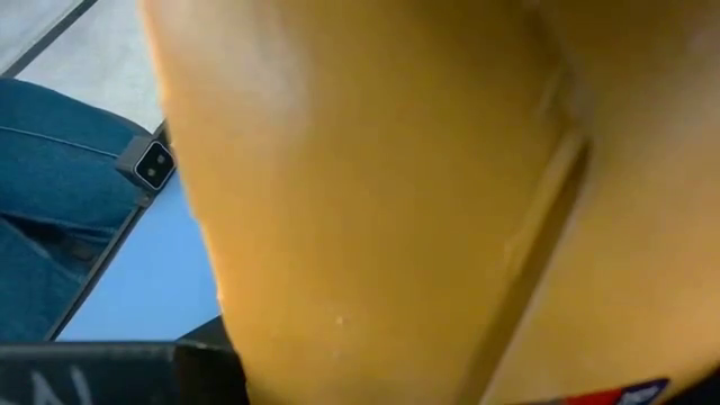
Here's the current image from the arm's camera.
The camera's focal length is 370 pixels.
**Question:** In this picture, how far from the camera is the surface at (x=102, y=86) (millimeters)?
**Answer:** 1865mm

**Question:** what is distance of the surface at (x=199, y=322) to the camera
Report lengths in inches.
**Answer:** 14.1in

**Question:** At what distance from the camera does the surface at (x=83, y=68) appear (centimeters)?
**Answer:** 194.4cm

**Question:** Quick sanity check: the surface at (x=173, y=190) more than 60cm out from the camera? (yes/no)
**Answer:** No

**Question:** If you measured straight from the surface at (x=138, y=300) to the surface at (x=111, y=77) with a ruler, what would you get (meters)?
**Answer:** 2.017m

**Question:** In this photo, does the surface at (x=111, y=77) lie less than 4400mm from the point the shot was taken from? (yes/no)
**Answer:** Yes

